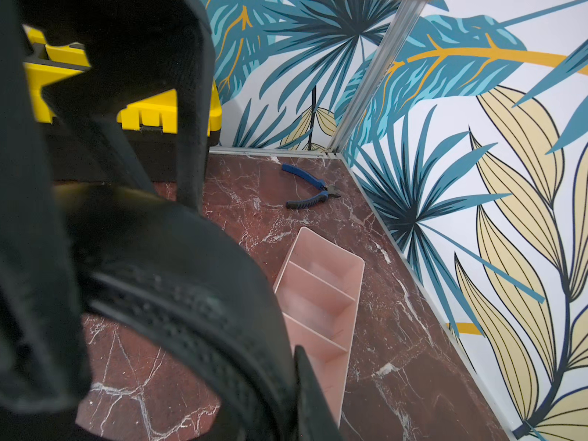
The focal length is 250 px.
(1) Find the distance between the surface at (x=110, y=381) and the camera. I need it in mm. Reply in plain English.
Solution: Relative to the camera, the surface at (x=110, y=381) sits at a depth of 269 mm.
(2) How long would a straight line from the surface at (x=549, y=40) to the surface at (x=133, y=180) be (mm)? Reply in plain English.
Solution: The vector from the surface at (x=549, y=40) to the surface at (x=133, y=180) has a length of 563 mm.
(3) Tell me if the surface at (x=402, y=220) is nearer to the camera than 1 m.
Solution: Yes
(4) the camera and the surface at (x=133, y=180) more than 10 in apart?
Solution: No
